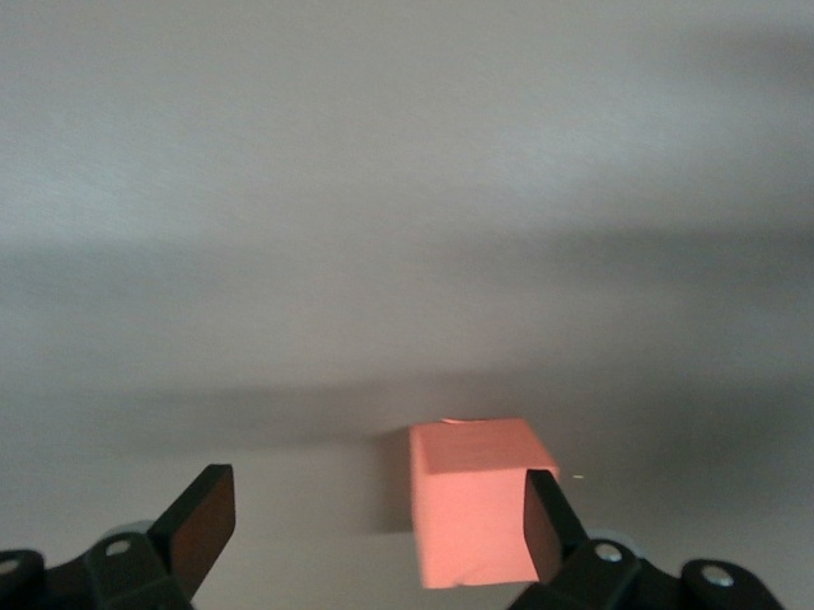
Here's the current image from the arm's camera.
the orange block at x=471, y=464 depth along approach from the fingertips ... 2.3 in
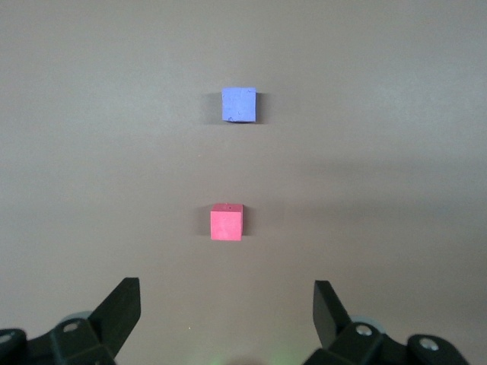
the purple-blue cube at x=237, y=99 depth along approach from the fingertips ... 15.0 in
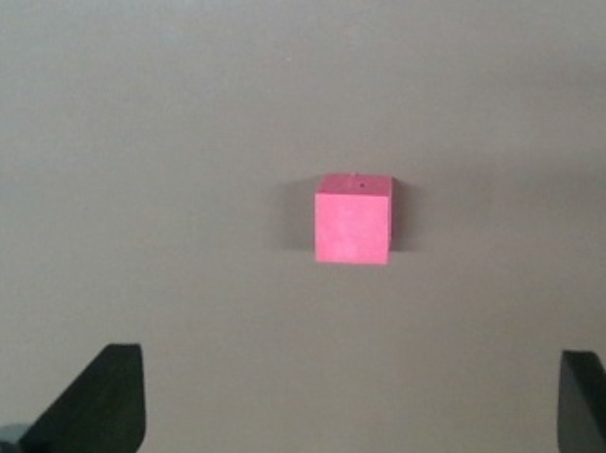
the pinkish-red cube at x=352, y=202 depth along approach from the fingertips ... 15.8 in
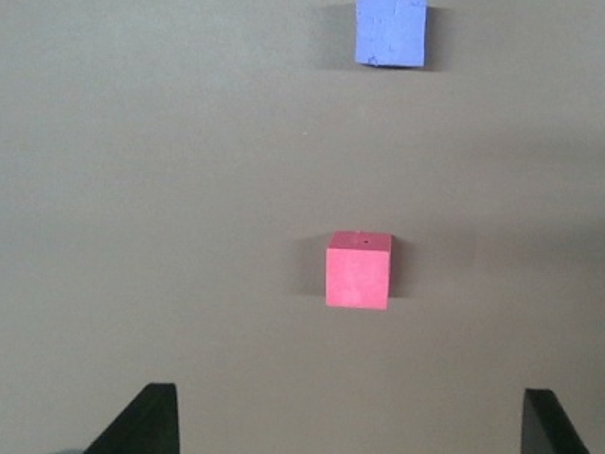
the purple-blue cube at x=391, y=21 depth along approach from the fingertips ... 14.2 in
